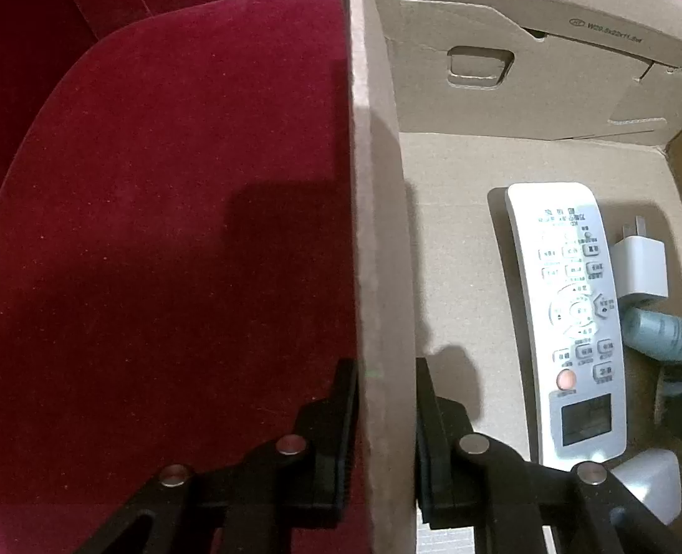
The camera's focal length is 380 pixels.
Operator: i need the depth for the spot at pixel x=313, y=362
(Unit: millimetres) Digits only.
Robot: 166
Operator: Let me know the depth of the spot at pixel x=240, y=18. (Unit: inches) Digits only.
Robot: 9.9
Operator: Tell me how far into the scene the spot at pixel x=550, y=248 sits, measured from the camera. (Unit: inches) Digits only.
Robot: 5.8
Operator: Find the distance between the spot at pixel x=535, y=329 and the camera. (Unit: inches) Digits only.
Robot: 5.7
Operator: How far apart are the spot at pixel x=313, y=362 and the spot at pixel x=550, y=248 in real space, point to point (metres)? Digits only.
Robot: 0.115
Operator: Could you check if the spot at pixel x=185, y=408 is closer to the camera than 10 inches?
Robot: yes
